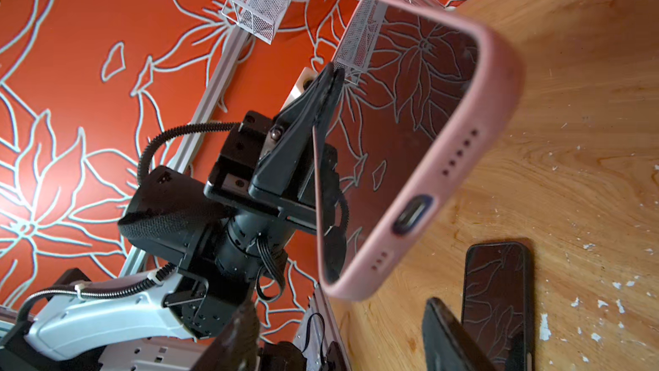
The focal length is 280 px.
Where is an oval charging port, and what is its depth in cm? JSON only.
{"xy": [413, 212], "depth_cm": 6.0}
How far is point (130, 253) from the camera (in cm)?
61.8
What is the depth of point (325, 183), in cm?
11.3
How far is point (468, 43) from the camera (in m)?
0.057
